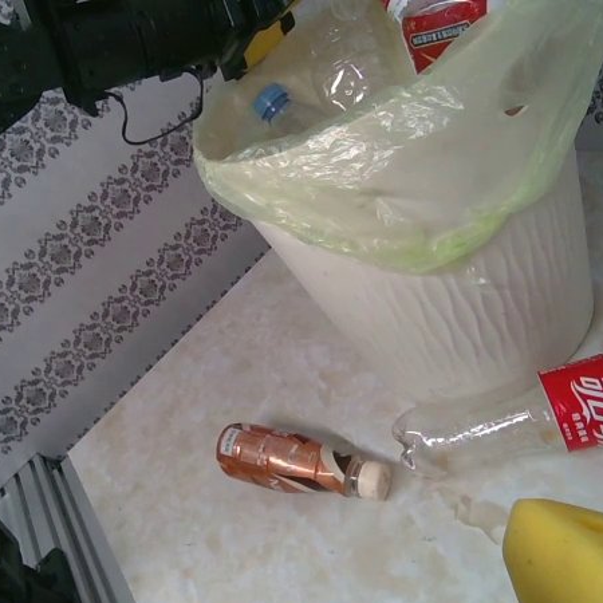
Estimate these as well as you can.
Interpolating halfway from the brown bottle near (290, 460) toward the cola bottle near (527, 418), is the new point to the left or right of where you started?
Right

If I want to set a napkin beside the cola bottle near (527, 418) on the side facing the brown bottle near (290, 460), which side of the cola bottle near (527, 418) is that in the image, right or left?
Left

